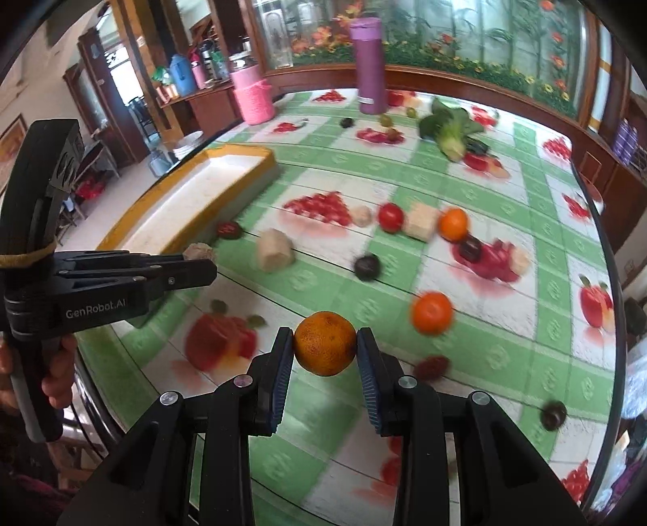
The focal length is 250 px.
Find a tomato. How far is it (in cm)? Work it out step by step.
Location: (390, 216)
Endpoints: (377, 214), (404, 222)
Span in pixels = √((404 - 377)² + (222 - 214)²) = 28 px
Physical span ≈ 2.8 cm
Distance = focal length · physical span / span in pixels = 250 · 2.8 / 28 = 25.0 cm
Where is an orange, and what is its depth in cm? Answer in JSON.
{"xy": [325, 342], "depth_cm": 10.5}
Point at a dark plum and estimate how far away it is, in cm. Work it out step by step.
Location: (367, 267)
Endpoints: (354, 273), (381, 262)
Span in pixels = √((381 - 354)² + (273 - 262)²) = 29 px
Physical span ≈ 2.6 cm
Distance = focal length · physical span / span in pixels = 250 · 2.6 / 29 = 22.4 cm
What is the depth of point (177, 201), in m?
0.36
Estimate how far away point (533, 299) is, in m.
0.18
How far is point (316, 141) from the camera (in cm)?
39.1
